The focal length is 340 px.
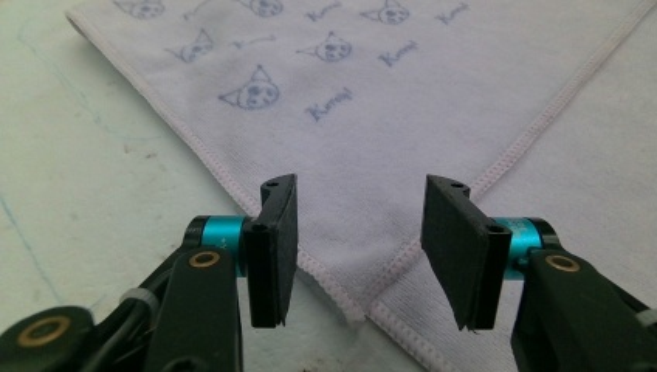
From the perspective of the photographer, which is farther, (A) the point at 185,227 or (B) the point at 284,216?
(A) the point at 185,227

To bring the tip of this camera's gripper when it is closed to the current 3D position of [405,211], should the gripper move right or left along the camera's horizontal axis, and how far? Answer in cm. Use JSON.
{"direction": "right", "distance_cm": 2.2}

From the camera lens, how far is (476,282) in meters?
0.07

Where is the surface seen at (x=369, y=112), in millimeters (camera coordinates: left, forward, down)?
(-21, 174, -38)

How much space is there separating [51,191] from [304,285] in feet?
0.41

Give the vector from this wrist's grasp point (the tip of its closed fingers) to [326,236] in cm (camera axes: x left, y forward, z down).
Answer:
(1.1, 2.4, 1.3)

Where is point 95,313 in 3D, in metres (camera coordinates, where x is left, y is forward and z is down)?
(0.085, 0.121, 0.046)

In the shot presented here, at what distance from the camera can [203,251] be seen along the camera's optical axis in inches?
2.80

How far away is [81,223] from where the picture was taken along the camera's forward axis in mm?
144

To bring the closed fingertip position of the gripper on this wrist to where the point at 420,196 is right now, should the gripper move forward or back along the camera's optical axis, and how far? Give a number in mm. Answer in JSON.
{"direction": "forward", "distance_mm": 26}

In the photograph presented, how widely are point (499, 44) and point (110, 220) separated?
22.8 cm

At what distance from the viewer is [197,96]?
0.589ft

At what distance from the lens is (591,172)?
0.15m

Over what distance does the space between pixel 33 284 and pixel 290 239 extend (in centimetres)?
11.6

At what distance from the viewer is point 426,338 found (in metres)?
0.12

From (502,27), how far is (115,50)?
9.33 inches

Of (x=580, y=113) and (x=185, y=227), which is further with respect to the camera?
(x=580, y=113)

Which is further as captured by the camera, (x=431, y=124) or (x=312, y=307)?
(x=431, y=124)

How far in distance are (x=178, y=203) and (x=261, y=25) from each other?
0.420 feet

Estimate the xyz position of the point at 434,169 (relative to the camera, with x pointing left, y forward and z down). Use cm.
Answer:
(-4.8, 15.2, -0.7)

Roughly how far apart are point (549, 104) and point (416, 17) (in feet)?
0.32

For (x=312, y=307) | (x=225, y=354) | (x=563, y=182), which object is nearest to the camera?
(x=225, y=354)

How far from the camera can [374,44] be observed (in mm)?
202

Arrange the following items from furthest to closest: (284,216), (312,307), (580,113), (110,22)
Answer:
(110,22), (580,113), (312,307), (284,216)

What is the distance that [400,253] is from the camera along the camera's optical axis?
13.3cm

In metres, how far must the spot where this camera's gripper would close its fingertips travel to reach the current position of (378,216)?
0.03

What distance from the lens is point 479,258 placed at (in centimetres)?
7.1
